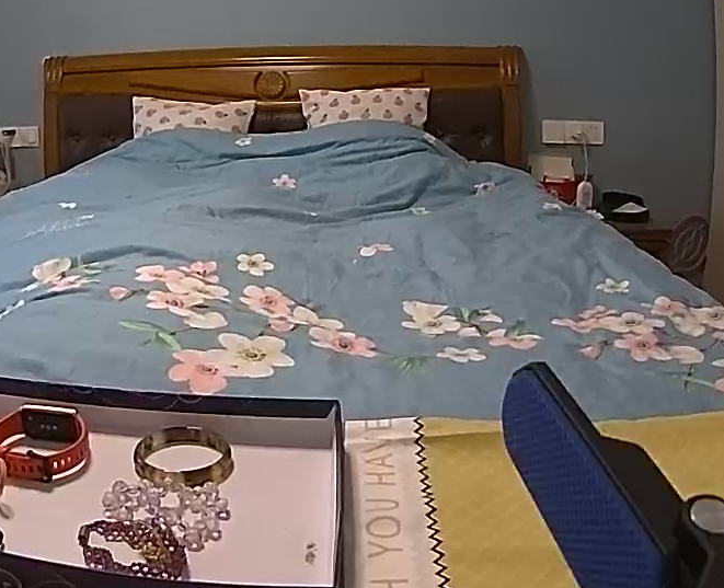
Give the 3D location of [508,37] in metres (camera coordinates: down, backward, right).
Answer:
(-0.919, -2.334, 0.573)

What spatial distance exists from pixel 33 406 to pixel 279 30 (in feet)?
7.17

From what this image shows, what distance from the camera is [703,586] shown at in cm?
6.3

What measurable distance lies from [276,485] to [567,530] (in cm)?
32.3

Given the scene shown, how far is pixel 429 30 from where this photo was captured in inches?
91.63

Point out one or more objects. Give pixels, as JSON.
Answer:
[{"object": "red smartwatch", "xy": [36, 442]}, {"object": "gold bangle", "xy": [182, 457]}]

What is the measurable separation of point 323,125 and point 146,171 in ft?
2.07

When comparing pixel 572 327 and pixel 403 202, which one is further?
pixel 403 202

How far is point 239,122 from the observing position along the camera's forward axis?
7.283ft

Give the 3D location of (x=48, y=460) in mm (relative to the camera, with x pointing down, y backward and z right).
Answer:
(107, -368, -183)

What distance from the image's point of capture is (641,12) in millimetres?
2296

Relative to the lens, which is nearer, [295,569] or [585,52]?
[295,569]

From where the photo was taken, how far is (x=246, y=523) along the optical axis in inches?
14.17

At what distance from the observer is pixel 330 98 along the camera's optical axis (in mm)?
2197

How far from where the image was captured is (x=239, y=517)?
0.36 m

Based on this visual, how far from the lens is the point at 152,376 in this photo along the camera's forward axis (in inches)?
25.61

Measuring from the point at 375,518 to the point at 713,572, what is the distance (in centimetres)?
32.5
